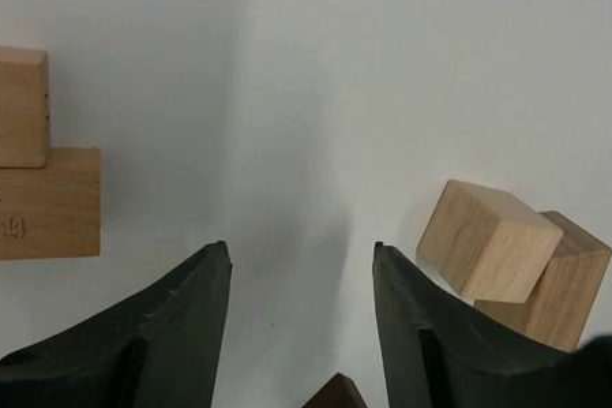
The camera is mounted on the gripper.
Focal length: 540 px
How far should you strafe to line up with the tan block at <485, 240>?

Right 58 mm

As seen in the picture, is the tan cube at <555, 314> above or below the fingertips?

Below

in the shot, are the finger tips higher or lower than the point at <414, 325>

Higher

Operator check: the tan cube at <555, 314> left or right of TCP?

Right

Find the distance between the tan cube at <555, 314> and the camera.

About 192 mm

